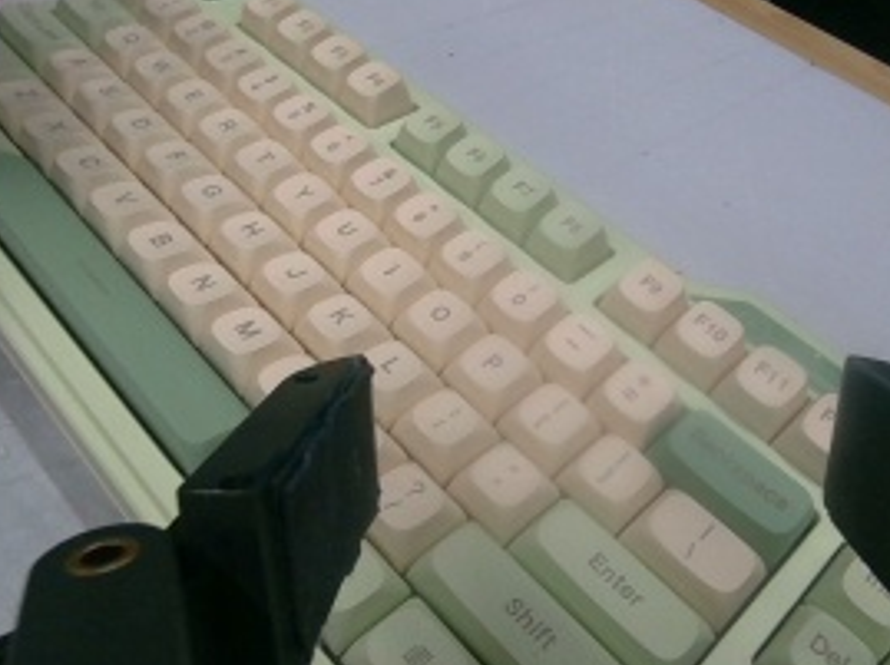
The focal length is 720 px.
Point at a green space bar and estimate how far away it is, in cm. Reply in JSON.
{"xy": [186, 408], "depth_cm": 15.0}
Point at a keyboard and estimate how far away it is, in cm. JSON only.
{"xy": [213, 210], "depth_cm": 18.7}
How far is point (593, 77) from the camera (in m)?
0.329
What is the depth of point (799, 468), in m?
0.166
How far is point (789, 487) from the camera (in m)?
0.155
